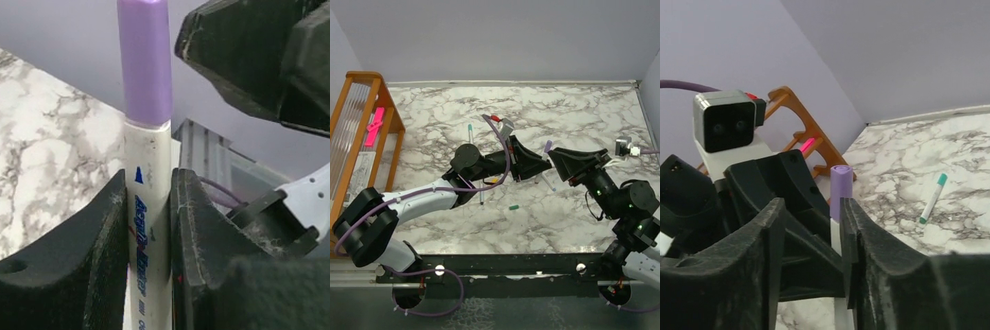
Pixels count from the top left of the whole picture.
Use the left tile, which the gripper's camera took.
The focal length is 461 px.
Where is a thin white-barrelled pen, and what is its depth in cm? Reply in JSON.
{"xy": [148, 154], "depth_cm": 11.5}
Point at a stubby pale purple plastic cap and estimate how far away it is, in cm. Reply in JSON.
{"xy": [145, 57], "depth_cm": 10.7}
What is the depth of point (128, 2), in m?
0.10
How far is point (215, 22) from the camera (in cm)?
13.4
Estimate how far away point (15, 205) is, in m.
0.46
